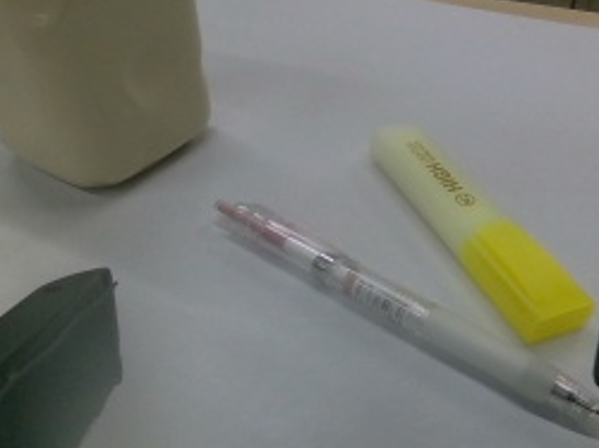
Input: Is the claim 'the cup is not on the right side of the photo' correct?
Output: yes
Input: Should a rope on the cup be pulled leftwards to centre it in the frame?
Output: no
